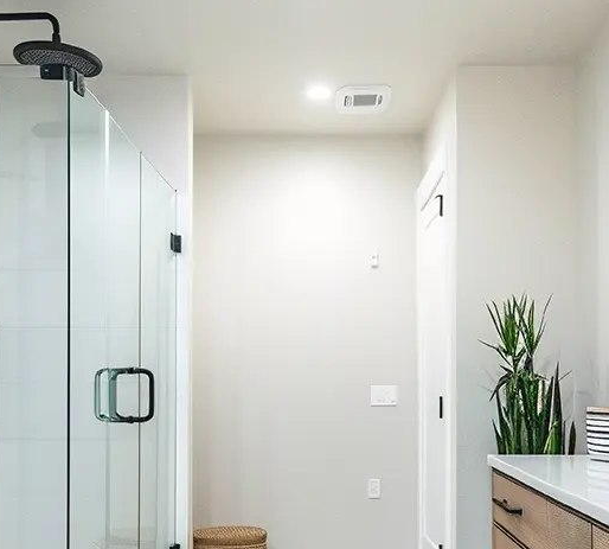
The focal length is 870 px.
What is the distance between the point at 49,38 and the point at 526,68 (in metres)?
1.87

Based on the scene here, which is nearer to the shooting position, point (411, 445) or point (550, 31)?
point (550, 31)

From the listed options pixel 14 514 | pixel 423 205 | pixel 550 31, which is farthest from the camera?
pixel 423 205

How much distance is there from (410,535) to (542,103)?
229 cm

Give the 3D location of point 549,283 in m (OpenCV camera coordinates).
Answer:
(0.97, 0.04, 3.49)

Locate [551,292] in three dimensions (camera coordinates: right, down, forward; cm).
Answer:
(98, 8, 348)

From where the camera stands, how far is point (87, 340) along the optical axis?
8.57 feet

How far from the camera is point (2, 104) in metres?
2.54

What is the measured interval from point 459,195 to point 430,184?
0.61 metres

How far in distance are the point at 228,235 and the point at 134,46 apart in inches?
52.6

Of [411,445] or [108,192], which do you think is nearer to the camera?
[108,192]

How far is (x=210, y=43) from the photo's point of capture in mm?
3498

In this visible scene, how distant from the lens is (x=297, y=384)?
4580mm

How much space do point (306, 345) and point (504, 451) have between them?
1616 millimetres

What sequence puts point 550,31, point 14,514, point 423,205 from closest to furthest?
point 14,514 < point 550,31 < point 423,205

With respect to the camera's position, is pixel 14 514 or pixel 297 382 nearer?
pixel 14 514

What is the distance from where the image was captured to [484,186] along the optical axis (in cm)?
352

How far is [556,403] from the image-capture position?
317 cm

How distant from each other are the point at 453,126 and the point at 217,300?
1621mm

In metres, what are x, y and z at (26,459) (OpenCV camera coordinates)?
(-0.80, 0.53, 2.46)

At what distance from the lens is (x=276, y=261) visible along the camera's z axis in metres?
4.66

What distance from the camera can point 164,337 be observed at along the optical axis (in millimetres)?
3642

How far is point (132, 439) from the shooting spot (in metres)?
3.06
